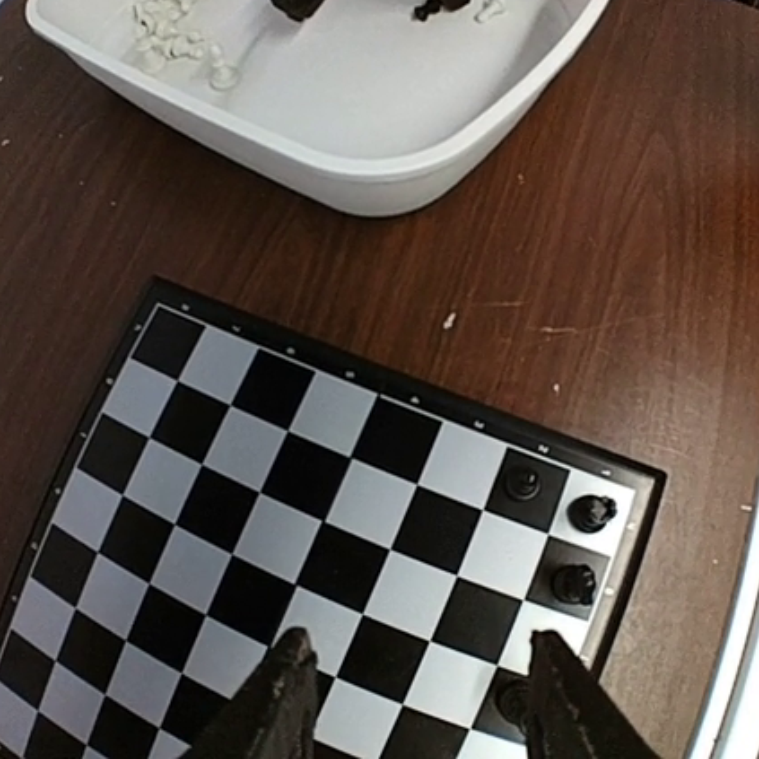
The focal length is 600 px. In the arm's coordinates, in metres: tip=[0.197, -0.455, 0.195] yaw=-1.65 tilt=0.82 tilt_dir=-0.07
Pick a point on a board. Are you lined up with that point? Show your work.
Board: pixel (277, 492)
Spot straight below the gripper: (427, 615)
Error right in the picture: about -0.067 m
Error up in the picture: about 0.053 m
Picture right, in the arm's axes = (cos(yaw), sin(yaw)) = (cos(-1.65), sin(-1.65)) = (-0.079, -0.997)
Picture up, in the arm's axes = (-sin(yaw), cos(yaw)) = (0.997, -0.079)
Move = error right * picture right + error up * picture up = -0.067 * (-0.079, -0.997) + 0.053 * (0.997, -0.079) = (0.058, 0.063) m
Target = tip + move = (0.197, -0.455) + (0.058, 0.063) = (0.255, -0.392) m
Distance to move = sqrt(0.058^2 + 0.063^2) = 0.086 m
Lined up (within 0.02 m)? 0.086 >= 0.02, so no
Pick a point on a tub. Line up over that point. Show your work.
Tub: pixel (374, 167)
Spot straight below the gripper: (427, 615)
Error right in the picture: about -0.021 m
Error up in the picture: about 0.178 m
Picture right, in the arm's axes = (cos(yaw), sin(yaw)) = (cos(-1.65), sin(-1.65)) = (-0.079, -0.997)
Picture up, in the arm's axes = (-sin(yaw), cos(yaw)) = (0.997, -0.079)
Move = error right * picture right + error up * picture up = -0.021 * (-0.079, -0.997) + 0.178 * (0.997, -0.079) = (0.179, 0.007) m
Target = tip + move = (0.197, -0.455) + (0.179, 0.007) = (0.376, -0.448) m
Distance to move = sqrt(0.179^2 + 0.007^2) = 0.179 m
Lined up already (within 0.02 m)? 0.179 >= 0.02, so no
